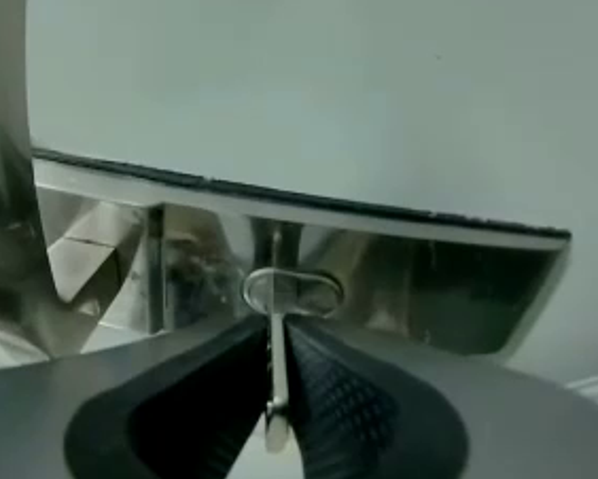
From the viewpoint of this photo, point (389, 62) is 9.1 centimeters away.
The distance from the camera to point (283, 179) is 10.9 centimeters.
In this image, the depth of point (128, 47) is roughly 8.2 centimeters.
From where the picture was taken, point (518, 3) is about 8.1 centimeters away.
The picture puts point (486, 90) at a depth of 9.7 centimeters.
